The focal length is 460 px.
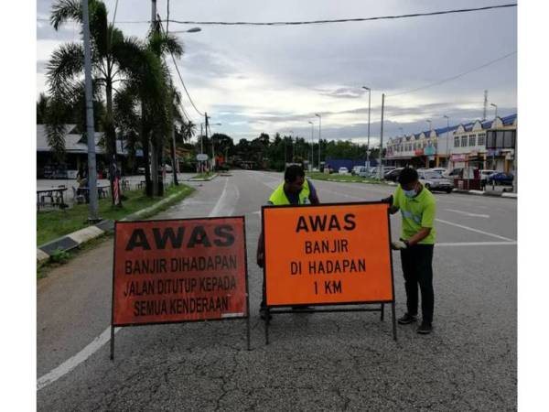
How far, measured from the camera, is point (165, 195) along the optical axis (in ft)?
75.8

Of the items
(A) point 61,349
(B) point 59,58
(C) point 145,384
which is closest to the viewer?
(C) point 145,384

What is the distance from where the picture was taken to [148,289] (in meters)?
4.44

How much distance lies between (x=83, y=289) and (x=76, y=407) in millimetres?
3359

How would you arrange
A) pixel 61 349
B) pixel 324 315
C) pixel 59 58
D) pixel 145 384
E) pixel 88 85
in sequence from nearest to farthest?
pixel 145 384 < pixel 61 349 < pixel 324 315 < pixel 88 85 < pixel 59 58

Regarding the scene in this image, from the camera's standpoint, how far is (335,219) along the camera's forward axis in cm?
467

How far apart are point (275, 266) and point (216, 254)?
1.99 ft

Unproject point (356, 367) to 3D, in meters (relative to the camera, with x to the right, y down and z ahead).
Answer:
(0.69, 1.36, 3.84)

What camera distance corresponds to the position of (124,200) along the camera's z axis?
19.4m

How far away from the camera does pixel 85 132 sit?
16.5 meters

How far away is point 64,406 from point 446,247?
7.61 meters

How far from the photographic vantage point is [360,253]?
465cm

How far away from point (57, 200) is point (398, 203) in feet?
50.4

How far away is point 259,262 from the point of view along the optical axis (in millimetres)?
4883

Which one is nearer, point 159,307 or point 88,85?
point 159,307

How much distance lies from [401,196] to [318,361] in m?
1.96

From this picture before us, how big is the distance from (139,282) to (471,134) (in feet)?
219

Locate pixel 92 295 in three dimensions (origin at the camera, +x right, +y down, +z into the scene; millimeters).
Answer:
(-2437, 1197, 6137)

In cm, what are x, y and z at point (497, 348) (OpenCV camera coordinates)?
(204, 130, 418)

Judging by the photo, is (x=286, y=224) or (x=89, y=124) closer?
(x=286, y=224)

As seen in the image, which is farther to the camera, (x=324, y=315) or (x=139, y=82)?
(x=139, y=82)

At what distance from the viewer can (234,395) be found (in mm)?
3426

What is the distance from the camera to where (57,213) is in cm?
1432
